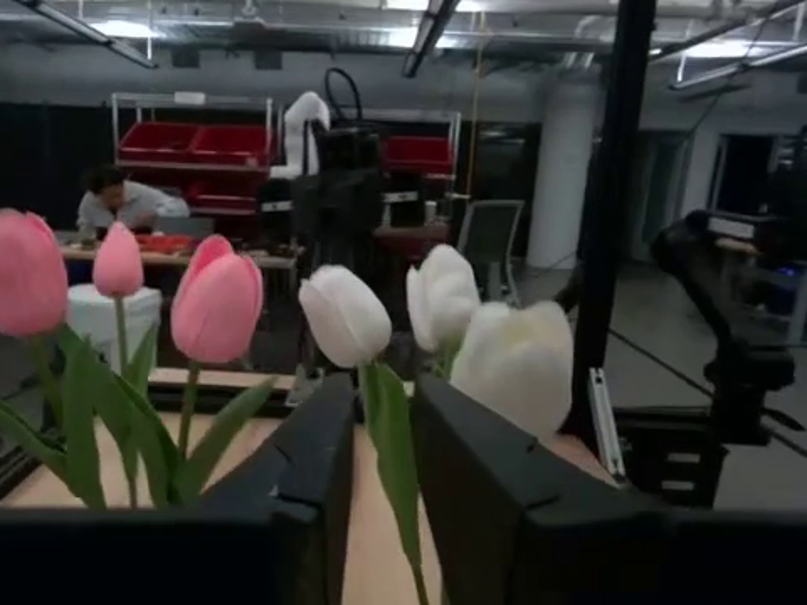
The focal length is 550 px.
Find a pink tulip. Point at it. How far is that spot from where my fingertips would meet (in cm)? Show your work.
Where the fingertips would meet: pixel (390, 402), depth ≈ 11.0 cm
Pink tulip: pixel (21, 271), depth ≈ 20.4 cm
Forward = object depth − fingertip depth = 20.4 − 11.0 = 9.4 cm
Right of the fingertips ≈ -13.1 cm
Down from the fingertips ≈ -3.3 cm
Distance = √(forward² + right² + down²) = √(9.4² + (-13.1)² + (-3.3)²) = 16.5 cm
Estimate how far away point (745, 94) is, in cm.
494.0
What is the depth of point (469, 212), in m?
3.100
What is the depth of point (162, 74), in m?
4.840
